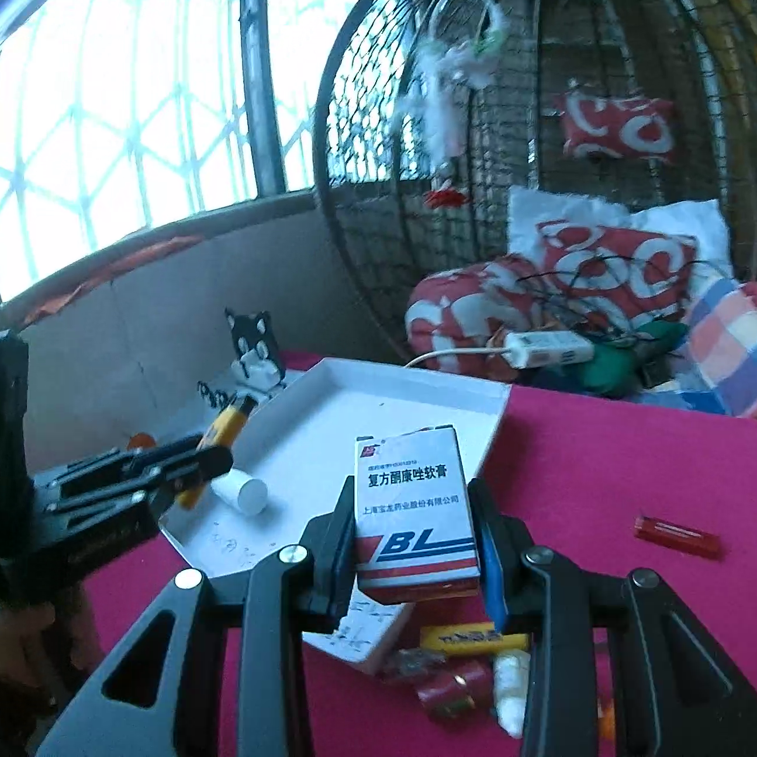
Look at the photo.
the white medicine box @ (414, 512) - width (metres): 0.031
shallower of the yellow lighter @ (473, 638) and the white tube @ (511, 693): white tube
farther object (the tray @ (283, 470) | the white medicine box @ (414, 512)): tray
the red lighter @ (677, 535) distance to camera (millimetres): 208
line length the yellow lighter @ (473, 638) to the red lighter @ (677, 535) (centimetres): 17.4
